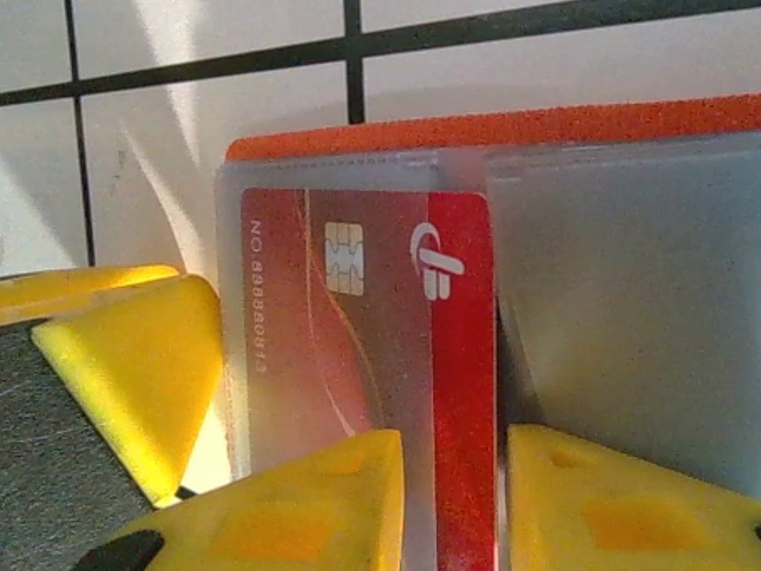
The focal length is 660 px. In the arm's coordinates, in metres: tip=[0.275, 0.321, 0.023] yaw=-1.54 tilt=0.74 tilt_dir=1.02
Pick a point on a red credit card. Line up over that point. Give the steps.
Red credit card: at (355, 312)
Spot straight below the gripper: (454, 462)
Gap right in the picture ~ -0.017 m
Gap up in the picture ~ 0.020 m
Picture right, in the arm's axes = (cos(yaw), sin(yaw)) = (cos(-1.54), sin(-1.54)) = (0.031, -1.000)
Picture up, in the arm's axes = (-sin(yaw), cos(yaw)) = (1.000, 0.031)
Move = gap right * picture right + gap up * picture up = -0.017 * (0.031, -1.000) + 0.020 * (1.000, 0.031) = (0.019, 0.018) m
Goal = tip + move = (0.275, 0.321) + (0.019, 0.018) = (0.294, 0.339) m
Distance to move = sqrt(0.019**2 + 0.018**2) = 0.026 m
Lined up before the move (within 0.02 m)? 0.026 >= 0.02, so no
